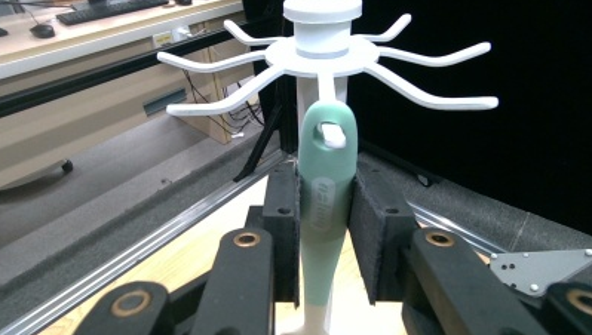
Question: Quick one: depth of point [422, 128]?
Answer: 1.42 meters

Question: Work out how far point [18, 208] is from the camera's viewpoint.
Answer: 1.54 meters

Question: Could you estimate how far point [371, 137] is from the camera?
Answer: 1.65 meters

